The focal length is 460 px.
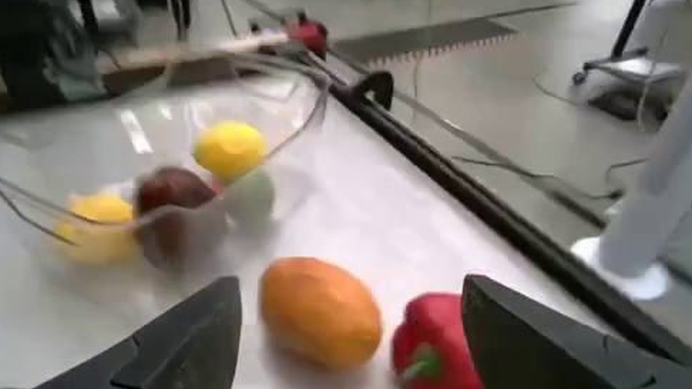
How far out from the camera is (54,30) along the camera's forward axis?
0.536m

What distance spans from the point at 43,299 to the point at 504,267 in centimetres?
36.1

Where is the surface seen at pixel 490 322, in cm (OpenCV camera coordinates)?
(2.9, 2.6, 9.4)

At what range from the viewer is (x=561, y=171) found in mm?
2207

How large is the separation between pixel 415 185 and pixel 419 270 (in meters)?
0.117

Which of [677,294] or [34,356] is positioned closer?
[34,356]

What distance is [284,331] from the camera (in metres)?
0.279

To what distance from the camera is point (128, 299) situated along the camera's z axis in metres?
0.325

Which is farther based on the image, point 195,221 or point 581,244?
point 581,244

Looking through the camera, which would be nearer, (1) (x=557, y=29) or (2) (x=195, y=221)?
(2) (x=195, y=221)

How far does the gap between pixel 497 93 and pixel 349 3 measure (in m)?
1.767

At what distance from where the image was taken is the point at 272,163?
36.0 centimetres

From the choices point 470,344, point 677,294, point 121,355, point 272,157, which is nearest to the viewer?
point 121,355

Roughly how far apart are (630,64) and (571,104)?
1.406 feet

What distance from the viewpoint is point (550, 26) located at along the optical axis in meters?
3.939

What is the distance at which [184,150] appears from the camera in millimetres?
489

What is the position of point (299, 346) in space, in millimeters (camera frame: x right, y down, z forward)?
(-28, 93, 278)

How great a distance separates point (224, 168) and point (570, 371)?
1.134 feet

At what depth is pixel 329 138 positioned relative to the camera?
53.7 cm

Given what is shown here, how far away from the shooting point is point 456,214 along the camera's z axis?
17.74 inches

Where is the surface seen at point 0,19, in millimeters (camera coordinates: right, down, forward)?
(-380, -193, 490)

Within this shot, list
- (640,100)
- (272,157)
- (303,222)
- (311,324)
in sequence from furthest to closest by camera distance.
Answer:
(640,100), (303,222), (272,157), (311,324)

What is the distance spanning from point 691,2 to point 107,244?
4.347m
